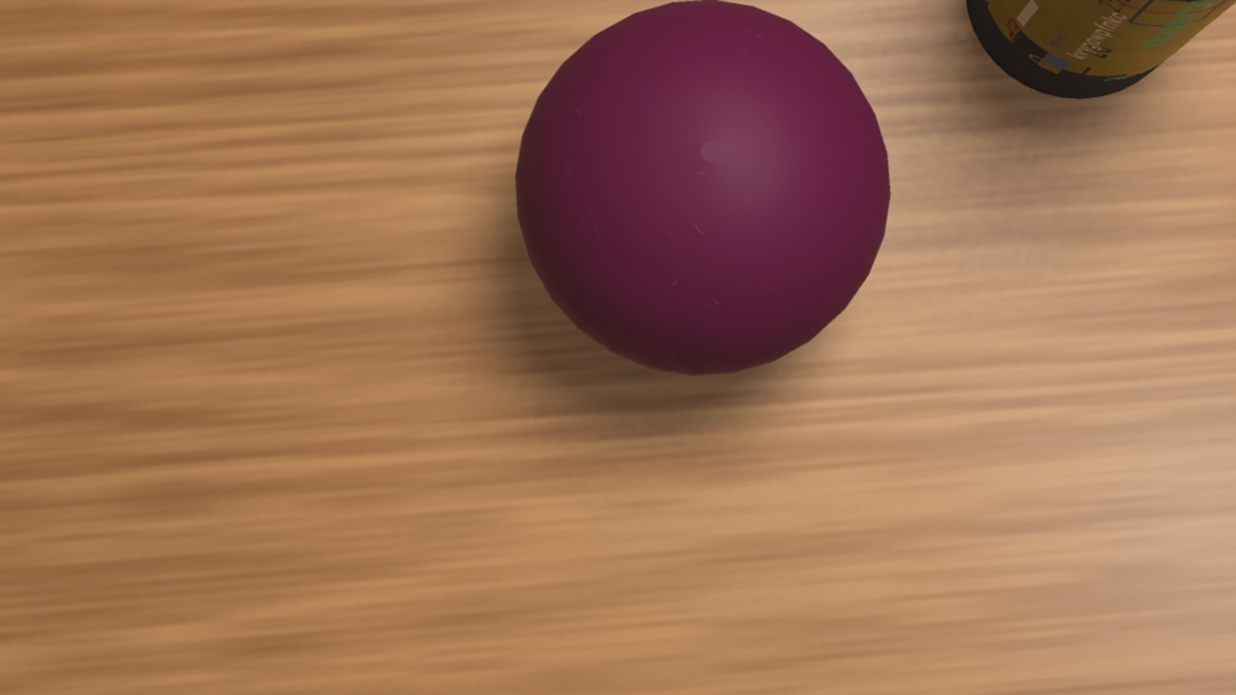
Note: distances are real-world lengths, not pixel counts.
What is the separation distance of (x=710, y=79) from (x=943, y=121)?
82 millimetres

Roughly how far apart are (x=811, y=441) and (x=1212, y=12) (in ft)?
0.358

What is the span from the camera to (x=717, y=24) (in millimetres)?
301

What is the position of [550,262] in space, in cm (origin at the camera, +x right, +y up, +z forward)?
(-1.1, 1.5, 30.8)

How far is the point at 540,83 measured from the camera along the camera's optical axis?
35.8 cm

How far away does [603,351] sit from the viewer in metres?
0.353

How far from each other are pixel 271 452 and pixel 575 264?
85mm

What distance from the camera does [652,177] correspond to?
11.43 inches

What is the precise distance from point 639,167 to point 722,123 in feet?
0.050

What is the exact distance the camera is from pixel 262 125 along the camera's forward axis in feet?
1.173

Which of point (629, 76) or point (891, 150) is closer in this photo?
point (629, 76)

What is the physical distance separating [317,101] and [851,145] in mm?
116

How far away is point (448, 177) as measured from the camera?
0.356 m

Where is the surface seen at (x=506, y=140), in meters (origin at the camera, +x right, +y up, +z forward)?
(-0.022, 0.041, 0.357)

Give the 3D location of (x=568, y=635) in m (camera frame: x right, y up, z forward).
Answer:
(-0.010, -0.056, 0.348)

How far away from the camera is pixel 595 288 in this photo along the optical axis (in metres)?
0.302

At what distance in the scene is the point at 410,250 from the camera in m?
0.355

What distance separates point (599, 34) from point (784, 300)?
57 millimetres

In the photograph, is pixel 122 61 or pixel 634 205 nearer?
pixel 634 205

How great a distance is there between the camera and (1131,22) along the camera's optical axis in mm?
305
